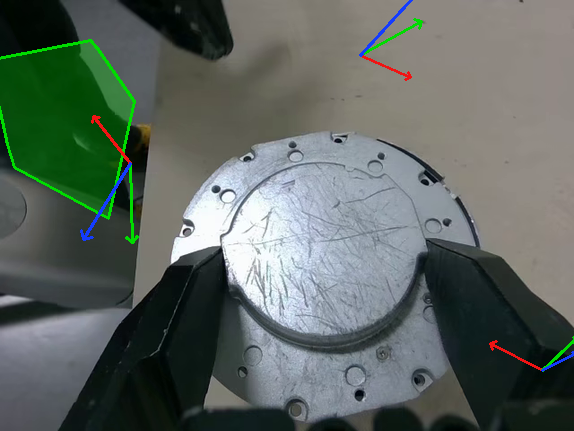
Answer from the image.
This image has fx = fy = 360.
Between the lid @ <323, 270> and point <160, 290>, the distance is 43 millimetres.
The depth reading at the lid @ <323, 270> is 95 millimetres.
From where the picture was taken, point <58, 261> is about 295 millimetres away.
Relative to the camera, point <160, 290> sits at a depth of 72 millimetres.
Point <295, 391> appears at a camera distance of 86 millimetres.
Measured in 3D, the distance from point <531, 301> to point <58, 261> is 329 millimetres.
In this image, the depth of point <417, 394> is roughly 85 millimetres.
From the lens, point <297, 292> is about 94 millimetres away.
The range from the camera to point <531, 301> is 66 millimetres.
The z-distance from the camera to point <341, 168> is 107 millimetres.
